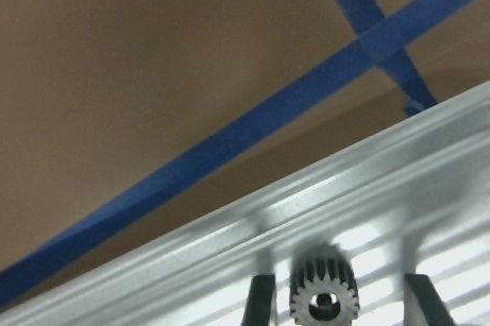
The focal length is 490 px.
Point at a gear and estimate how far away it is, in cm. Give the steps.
Location: (323, 296)
Edges: (290, 290), (356, 290)
Span in pixels = 356 - 290 = 66 px
Real span ≈ 2.0 cm
Distance = focal length * real span / span in pixels = 490 * 2.0 / 66 = 14.8 cm
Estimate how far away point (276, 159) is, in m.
0.155
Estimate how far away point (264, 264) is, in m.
0.159
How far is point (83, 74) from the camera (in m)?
0.151
